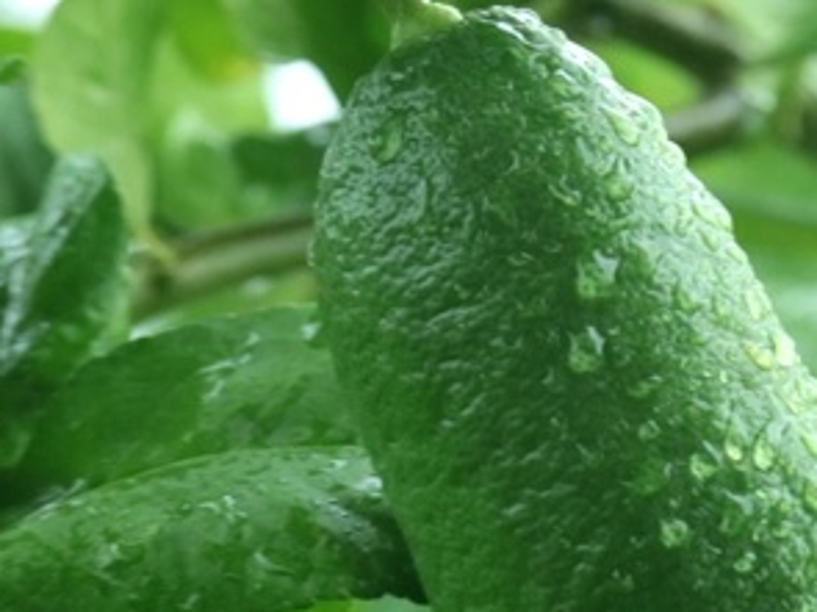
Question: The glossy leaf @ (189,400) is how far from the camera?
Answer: Roughly 45.0 centimetres from the viewpoint.

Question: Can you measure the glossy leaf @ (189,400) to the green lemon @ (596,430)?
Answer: I'd say 7.8 centimetres.

